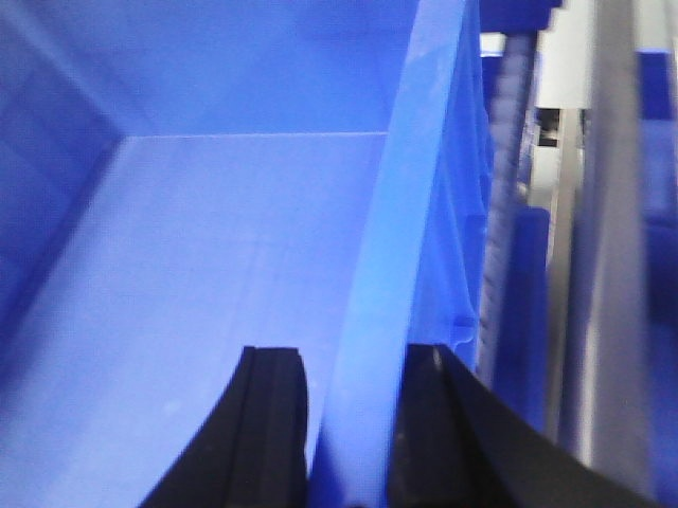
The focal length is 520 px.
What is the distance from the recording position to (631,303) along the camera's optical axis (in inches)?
12.76

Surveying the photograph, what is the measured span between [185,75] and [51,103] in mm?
103

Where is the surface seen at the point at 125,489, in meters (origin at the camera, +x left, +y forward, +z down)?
(0.123, 0.305, 0.147)

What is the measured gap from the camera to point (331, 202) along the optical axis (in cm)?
34.6

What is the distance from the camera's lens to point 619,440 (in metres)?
0.277

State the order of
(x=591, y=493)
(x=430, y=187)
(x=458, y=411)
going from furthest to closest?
(x=430, y=187), (x=458, y=411), (x=591, y=493)

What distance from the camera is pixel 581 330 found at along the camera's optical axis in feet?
1.064

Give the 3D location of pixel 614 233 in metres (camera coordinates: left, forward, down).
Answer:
(-0.191, 0.358, -0.003)

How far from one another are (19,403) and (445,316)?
0.875 ft

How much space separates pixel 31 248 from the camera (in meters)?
0.331

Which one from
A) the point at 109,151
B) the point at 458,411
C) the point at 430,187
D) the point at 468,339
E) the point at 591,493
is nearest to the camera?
the point at 591,493

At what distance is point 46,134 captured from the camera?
381mm

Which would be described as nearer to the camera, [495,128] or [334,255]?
[334,255]

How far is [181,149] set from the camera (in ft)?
1.314

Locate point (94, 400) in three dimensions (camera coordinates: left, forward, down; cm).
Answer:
(14.2, 30.8, 9.6)

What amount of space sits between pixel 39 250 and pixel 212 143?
13.8 cm

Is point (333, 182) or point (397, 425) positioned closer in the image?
point (397, 425)

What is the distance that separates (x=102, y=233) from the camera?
38.3 centimetres

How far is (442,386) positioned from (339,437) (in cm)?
2.2

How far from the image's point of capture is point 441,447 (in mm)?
81

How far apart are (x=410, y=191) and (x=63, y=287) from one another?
1.029 ft

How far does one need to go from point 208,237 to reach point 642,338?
0.906ft

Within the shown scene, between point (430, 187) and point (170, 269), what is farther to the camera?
point (170, 269)
